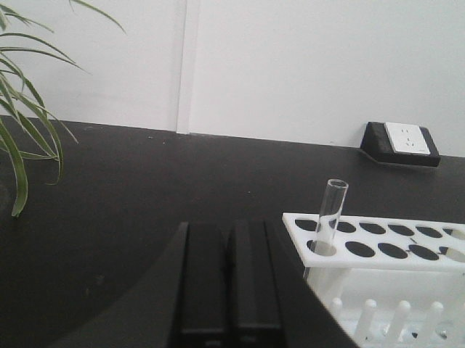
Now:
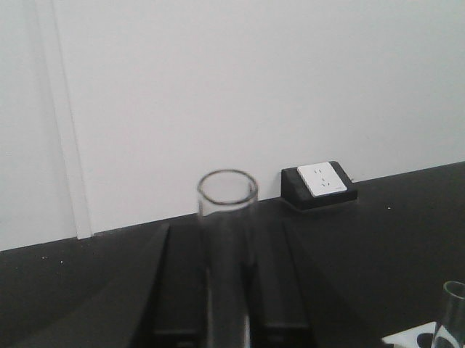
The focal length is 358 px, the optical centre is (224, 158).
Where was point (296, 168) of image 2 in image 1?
[383, 123]
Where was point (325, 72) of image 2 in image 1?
[441, 34]
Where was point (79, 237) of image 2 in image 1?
[177, 132]
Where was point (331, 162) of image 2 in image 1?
[421, 127]
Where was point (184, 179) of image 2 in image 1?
[276, 106]
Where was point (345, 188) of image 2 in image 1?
[428, 153]
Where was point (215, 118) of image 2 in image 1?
[319, 55]
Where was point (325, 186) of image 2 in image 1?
[408, 146]
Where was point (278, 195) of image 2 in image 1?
[358, 145]
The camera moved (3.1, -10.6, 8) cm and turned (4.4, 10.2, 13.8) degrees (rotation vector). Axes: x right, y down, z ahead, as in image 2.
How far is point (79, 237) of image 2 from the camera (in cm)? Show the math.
In image 1: (177, 132)
Lens distortion: small
Corrected for the turn = (177, 132) rotated by (-4.4, -10.2, -13.8) degrees = (109, 179)
Parallax in y = 179 - 237 = -58 px
Pixels from centre = 179 - 158 = 21 px
Depth = (focal length * move down - pixels from centre * move ahead) / parallax = (358 * (-10.6) - 21 * 8) / (-58) = (-3794.8 - 168) / (-58) = -3962.8 / (-58) = 68.3 cm
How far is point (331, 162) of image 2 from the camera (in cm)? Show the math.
In image 1: (421, 127)
Lens distortion: small
Corrected for the turn = (421, 127) rotated by (-4.4, -10.2, -13.8) degrees = (335, 121)
Parallax in y = 121 - 162 = -41 px
Pixels from centre = 121 - 158 = -37 px
Depth = (focal length * move down - pixels from centre * move ahead) / parallax = (358 * (-10.6) - (-37) * 8) / (-41) = (-3794.8 - (-296)) / (-41) = -3498.8 / (-41) = 85.3 cm
